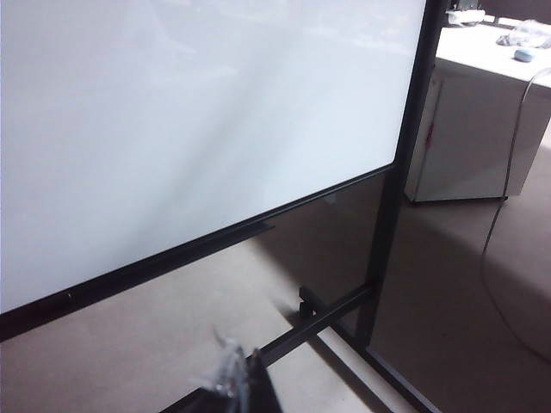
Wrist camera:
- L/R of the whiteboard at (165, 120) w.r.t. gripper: left
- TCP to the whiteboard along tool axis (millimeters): 358
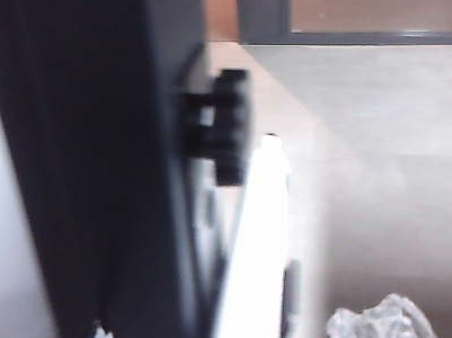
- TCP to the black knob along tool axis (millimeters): 16
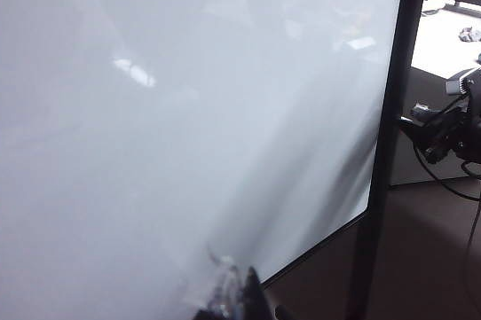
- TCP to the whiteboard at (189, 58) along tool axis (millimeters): 282
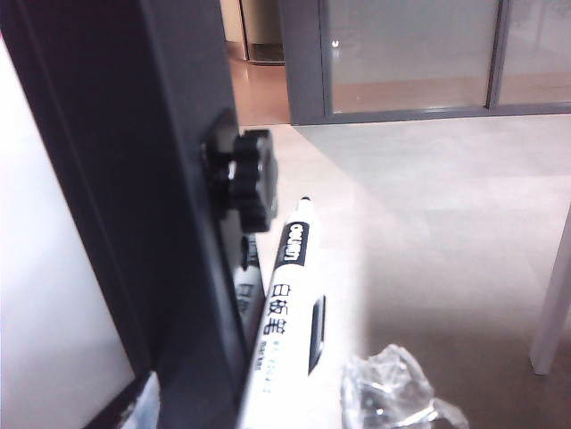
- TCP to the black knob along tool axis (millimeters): 12
